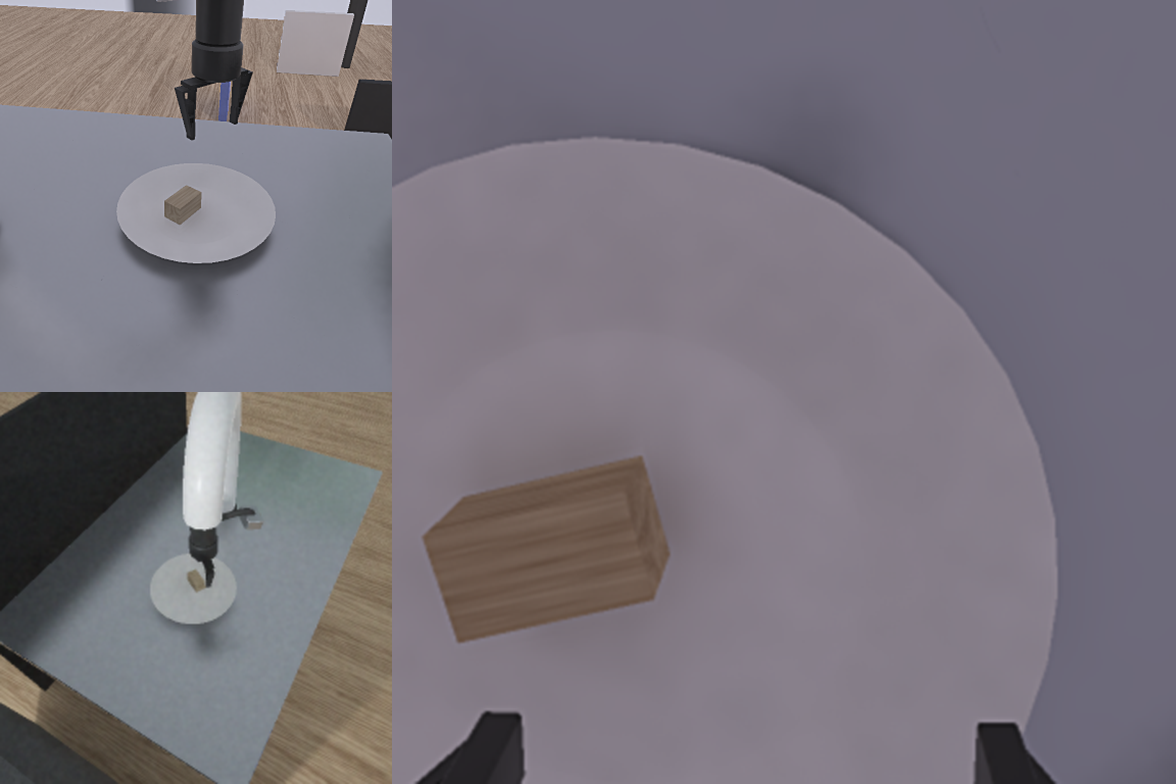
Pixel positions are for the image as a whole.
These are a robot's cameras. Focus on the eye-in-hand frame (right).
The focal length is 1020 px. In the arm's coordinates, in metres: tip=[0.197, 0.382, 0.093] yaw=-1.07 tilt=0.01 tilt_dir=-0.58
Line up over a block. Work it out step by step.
Block: at (550, 550)
Going straight down, the gripper lands at: (773, 505)
Offset right in the image: about -0.056 m
Offset up in the image: about -0.002 m
Image right, in the arm's axes = (cos(yaw), sin(yaw)) = (cos(-1.07), sin(-1.07)) = (0.480, -0.877)
Image up, in the arm's axes = (-sin(yaw), cos(yaw)) = (0.877, 0.480)
Move = offset right * image right + offset up * image up = -0.056 * (0.480, -0.877) + (-0.002) * (0.877, 0.480) = (-0.029, 0.048) m
New position = tip + move = (0.197, 0.382) + (-0.029, 0.048) = (0.168, 0.430) m
Distance to move = sqrt((-0.029)^2 + 0.048^2) = 0.056 m
Already lined up (within 0.02 m)? 0.056 >= 0.02, so no
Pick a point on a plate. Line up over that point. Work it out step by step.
Plate: at (767, 482)
Going straight down, the gripper lands at: (773, 505)
Offset right in the image: about -0.002 m
Offset up in the image: about 0.007 m
Image right, in the arm's axes = (cos(yaw), sin(yaw)) = (cos(-1.07), sin(-1.07)) = (0.480, -0.877)
Image up, in the arm's axes = (-sin(yaw), cos(yaw)) = (0.877, 0.480)
Move = offset right * image right + offset up * image up = -0.002 * (0.480, -0.877) + 0.007 * (0.877, 0.480) = (0.005, 0.005) m
New position = tip + move = (0.197, 0.382) + (0.005, 0.005) = (0.202, 0.387) m
Distance to move = sqrt(0.005^2 + 0.005^2) = 0.007 m
Already lined up (within 0.02 m)? 0.007 < 0.02, so yes
